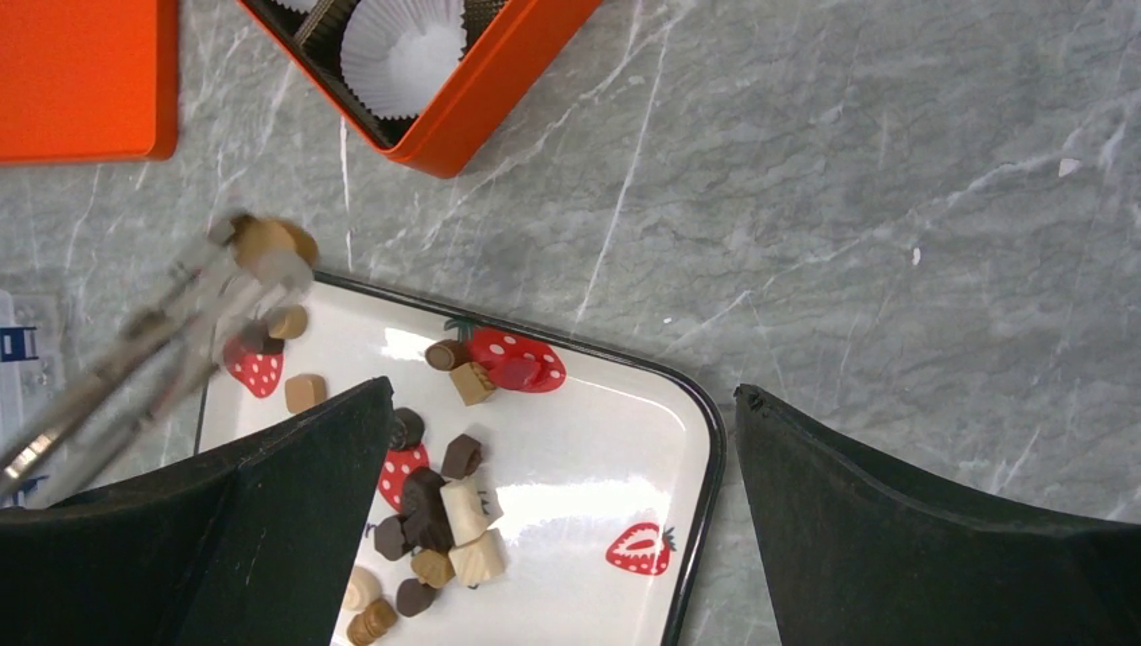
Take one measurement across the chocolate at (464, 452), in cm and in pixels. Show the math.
Physical span ≈ 2.6 cm
Edges: (457, 478), (469, 436)
Span in the image = sqrt((469 - 457)^2 + (478 - 436)^2) = 44 px
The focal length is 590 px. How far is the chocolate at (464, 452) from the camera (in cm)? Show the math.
Depth = focal length * physical span / span in the image = 590 * 2.6 / 44 = 34.9 cm
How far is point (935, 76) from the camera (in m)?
0.29
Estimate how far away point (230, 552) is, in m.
0.08
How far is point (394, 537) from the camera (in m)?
0.37
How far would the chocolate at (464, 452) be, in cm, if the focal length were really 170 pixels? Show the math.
Depth = focal length * physical span / span in the image = 170 * 2.6 / 44 = 10.0 cm
